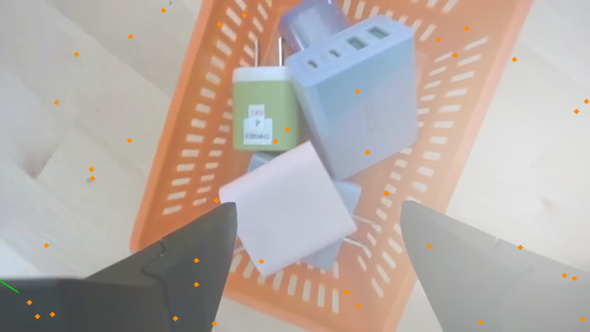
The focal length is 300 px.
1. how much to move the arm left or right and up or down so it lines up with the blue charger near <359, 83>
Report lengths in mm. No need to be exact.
Shift 13 millimeters right and 45 millimeters up.
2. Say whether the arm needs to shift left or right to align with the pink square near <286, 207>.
For the pink square near <286, 207>, it's left.
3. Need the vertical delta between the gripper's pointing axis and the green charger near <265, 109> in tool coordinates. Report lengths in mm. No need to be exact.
Go 33 millimeters up.
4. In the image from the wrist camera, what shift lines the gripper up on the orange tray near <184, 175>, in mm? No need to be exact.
The move is 57 millimeters left and 6 millimeters up.
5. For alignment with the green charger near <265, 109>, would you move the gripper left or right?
Left!
